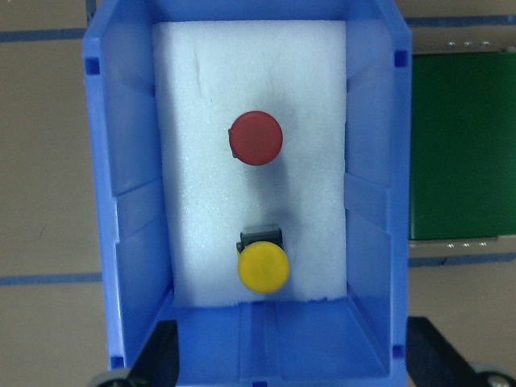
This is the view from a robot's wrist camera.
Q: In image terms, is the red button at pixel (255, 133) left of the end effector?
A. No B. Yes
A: B
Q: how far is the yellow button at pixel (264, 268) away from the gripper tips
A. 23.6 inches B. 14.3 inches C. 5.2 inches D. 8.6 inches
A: C
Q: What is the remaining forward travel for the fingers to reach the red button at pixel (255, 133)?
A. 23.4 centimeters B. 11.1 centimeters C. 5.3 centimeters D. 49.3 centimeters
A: B
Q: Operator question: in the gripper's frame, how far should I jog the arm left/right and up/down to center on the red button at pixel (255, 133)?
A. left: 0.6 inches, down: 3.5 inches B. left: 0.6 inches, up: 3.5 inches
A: B
